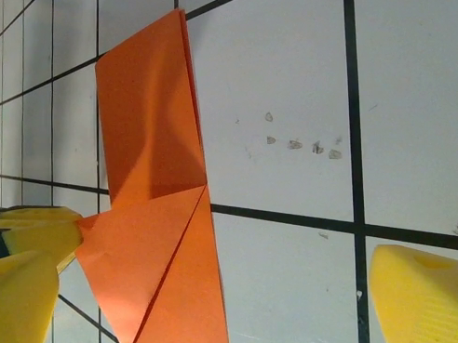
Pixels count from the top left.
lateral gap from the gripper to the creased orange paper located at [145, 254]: Left by 3 cm
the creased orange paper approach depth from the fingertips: 9 cm
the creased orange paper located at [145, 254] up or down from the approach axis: Down
